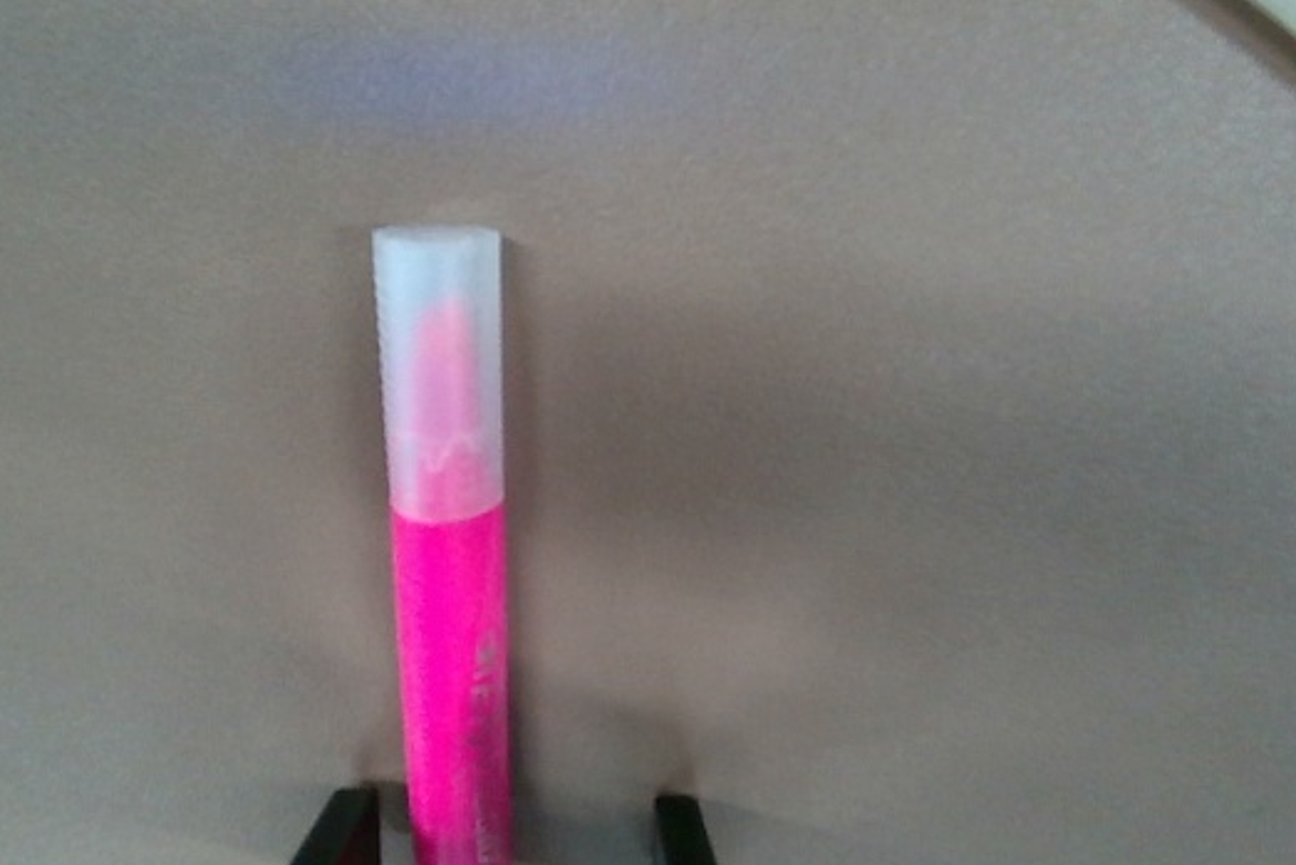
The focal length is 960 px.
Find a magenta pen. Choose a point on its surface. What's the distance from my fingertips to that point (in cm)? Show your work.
Where the fingertips would meet: pixel (520, 848), depth ≈ 16.4 cm
Magenta pen: pixel (437, 273), depth ≈ 11.4 cm
Ahead = object depth − fingertip depth = 11.4 − 16.4 = -5.0 cm
Right of the fingertips ≈ -0.7 cm
Down from the fingertips ≈ -8.7 cm
Distance = √(ahead² + right² + down²) = √((-5.0)² + (-0.7)² + (-8.7)²) = 10.1 cm
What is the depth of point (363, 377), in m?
0.13
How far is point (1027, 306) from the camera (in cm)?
11.7
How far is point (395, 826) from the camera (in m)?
0.16
